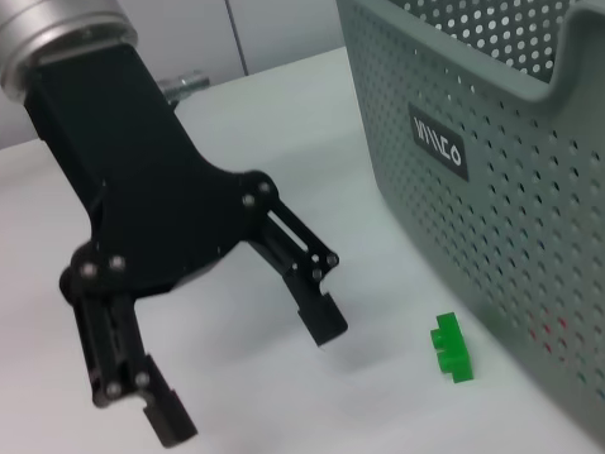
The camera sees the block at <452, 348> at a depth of 35.4 centimeters.
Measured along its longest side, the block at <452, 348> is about 3.3 centimeters.
